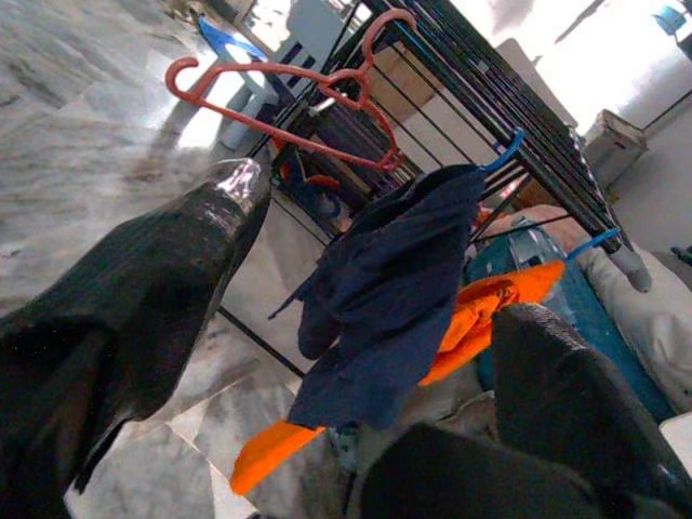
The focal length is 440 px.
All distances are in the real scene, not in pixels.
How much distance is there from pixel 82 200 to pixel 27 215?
135 mm

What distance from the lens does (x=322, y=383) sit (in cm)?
50.4

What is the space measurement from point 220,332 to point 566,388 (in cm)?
106.3

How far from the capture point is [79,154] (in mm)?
1141

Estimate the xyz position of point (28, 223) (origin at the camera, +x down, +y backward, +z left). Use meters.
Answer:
(-0.069, -0.920, 0.663)

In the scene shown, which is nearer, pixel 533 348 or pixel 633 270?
pixel 533 348

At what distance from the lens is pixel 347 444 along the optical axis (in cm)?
106.5

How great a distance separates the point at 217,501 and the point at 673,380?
901 millimetres

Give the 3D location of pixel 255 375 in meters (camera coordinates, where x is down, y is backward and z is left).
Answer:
(0.288, -1.054, 0.212)

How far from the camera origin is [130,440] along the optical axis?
0.783m

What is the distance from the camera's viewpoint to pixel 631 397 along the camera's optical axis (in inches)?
2.71

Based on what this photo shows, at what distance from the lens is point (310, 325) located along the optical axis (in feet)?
2.225

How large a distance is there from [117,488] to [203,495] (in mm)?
153

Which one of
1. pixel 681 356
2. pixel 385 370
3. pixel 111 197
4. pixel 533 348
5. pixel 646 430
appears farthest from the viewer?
pixel 111 197

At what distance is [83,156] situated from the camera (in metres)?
1.144

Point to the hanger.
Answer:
(293, 108)

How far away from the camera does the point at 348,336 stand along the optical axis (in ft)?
1.692

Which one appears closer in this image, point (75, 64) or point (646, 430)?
point (646, 430)
